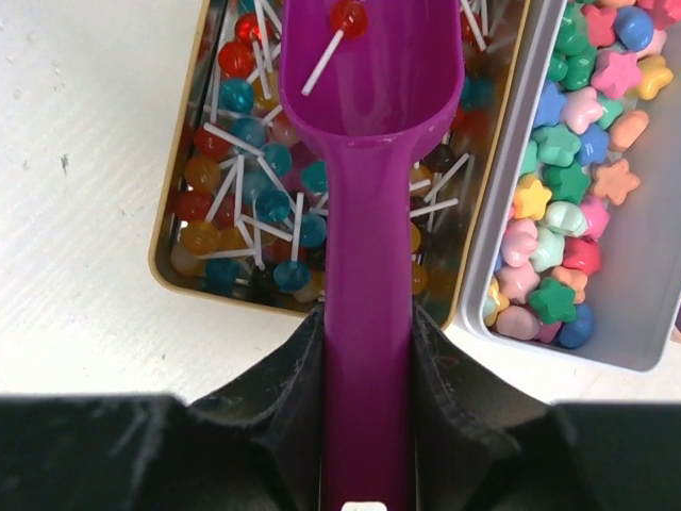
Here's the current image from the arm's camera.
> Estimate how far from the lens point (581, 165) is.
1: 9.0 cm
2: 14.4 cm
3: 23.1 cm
3
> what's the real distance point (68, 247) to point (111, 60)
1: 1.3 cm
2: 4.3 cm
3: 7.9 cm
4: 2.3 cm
3
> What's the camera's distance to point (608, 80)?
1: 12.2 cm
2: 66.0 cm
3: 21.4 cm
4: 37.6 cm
3
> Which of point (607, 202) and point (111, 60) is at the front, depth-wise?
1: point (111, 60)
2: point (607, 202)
1
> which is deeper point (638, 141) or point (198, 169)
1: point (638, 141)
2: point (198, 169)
1
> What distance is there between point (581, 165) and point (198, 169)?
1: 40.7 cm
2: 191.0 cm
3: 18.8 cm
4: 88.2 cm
3
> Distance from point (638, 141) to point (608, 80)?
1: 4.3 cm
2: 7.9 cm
1
